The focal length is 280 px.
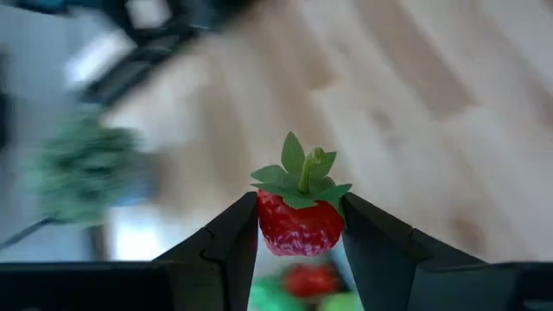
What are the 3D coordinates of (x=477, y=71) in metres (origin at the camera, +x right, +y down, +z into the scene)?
(0.194, -0.085, 0.270)

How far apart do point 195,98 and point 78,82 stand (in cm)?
33.3

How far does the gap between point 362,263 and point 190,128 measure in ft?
1.246

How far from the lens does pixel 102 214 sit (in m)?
0.378

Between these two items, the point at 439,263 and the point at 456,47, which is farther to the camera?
the point at 456,47

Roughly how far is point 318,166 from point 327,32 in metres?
0.295

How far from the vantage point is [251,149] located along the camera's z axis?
363mm

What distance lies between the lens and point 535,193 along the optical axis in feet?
0.767

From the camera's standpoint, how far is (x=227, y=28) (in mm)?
430

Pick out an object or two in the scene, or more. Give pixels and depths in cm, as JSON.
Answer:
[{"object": "red toy strawberry", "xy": [297, 226], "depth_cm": 9.3}]

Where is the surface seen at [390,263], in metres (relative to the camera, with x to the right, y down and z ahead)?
(0.027, 0.025, 0.068)

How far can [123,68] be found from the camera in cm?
50.5

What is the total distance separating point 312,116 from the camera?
13.18 inches

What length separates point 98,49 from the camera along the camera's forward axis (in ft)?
1.842

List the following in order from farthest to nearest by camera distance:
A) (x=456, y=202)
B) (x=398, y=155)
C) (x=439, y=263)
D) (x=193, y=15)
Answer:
(x=193, y=15), (x=398, y=155), (x=456, y=202), (x=439, y=263)

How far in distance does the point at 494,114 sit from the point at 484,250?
4.88 inches

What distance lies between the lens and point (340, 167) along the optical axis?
0.310 m

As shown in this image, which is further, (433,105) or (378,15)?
(378,15)
